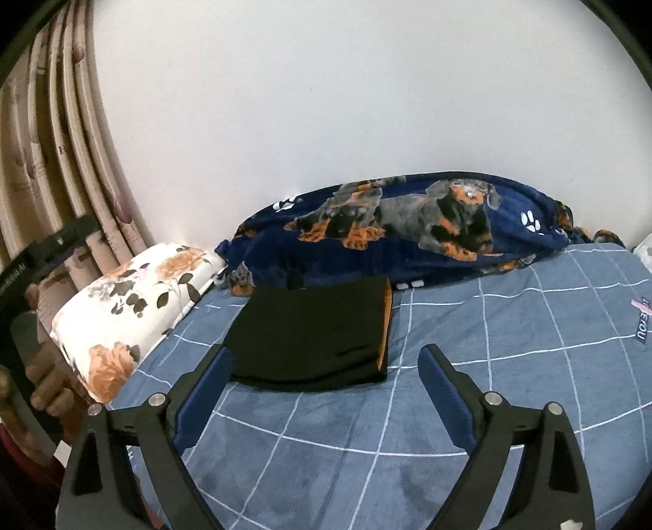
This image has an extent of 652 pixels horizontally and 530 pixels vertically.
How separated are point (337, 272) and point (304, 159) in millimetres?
334

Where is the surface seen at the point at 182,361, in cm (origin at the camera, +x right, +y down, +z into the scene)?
(-32.0, 19.3, 47.5)

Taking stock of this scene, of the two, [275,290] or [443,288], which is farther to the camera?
[275,290]

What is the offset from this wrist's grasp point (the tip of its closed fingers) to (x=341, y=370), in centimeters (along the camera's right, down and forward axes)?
(2.3, 9.3, 19.7)

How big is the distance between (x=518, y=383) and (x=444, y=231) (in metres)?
0.284

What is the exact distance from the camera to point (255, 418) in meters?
0.322

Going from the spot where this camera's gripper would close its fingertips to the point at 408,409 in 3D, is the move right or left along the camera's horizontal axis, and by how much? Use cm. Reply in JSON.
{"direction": "right", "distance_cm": 10.6}

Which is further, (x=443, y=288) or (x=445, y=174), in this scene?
(x=445, y=174)

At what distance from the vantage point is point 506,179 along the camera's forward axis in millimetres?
433

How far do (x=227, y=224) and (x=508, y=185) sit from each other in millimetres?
836

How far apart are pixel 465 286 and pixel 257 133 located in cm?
63.2

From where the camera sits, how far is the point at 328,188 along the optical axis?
602mm

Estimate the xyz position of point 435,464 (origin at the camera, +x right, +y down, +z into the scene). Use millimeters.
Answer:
(123, 209, 197)

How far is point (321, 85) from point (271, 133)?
190mm

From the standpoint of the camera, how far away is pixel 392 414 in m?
0.276

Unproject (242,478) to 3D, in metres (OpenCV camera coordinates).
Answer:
(-0.109, 0.270, 0.238)

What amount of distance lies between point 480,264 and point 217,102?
791 millimetres

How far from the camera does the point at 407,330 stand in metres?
0.378

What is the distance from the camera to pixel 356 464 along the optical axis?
232 mm

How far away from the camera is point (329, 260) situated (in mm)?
485

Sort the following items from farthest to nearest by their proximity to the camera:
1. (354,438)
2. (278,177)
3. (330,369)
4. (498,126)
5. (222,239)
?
1. (222,239)
2. (278,177)
3. (498,126)
4. (330,369)
5. (354,438)

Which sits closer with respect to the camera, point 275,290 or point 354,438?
point 354,438

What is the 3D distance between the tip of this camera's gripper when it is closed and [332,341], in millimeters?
246

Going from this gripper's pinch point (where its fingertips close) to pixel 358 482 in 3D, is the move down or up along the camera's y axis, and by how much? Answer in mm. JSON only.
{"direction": "down", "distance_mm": 199}

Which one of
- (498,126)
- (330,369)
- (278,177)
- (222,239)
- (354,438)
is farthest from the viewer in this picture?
(222,239)

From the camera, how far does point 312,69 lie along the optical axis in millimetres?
454

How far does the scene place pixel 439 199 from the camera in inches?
16.68
